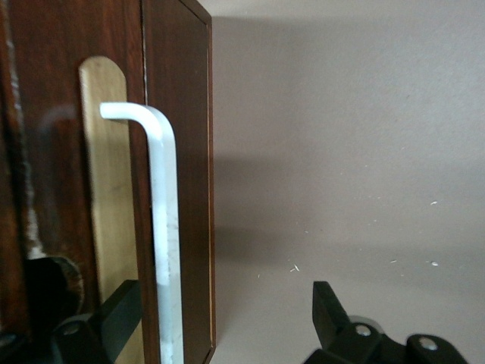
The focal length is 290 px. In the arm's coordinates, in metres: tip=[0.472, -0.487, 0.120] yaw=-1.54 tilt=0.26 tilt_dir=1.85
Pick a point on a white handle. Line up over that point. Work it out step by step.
White handle: at (163, 227)
Going straight down, the gripper lands at: (268, 228)
Gap right in the image ≈ -0.023 m
Gap up in the image ≈ 0.046 m
Image right, in the arm's axes = (cos(yaw), sin(yaw)) = (cos(-1.54), sin(-1.54)) = (0.031, -1.000)
Image up, in the arm's axes = (-sin(yaw), cos(yaw)) = (1.000, 0.031)
Move = gap right · image right + gap up · image up = -0.023 · (0.031, -1.000) + 0.046 · (1.000, 0.031) = (0.045, 0.024) m
Goal = tip + move = (0.472, -0.487) + (0.045, 0.024) = (0.517, -0.463) m
Distance to move = √(0.045² + 0.024²) = 0.051 m
Lined up before moving (within 0.02 m)? 0.051 ≥ 0.02, so no
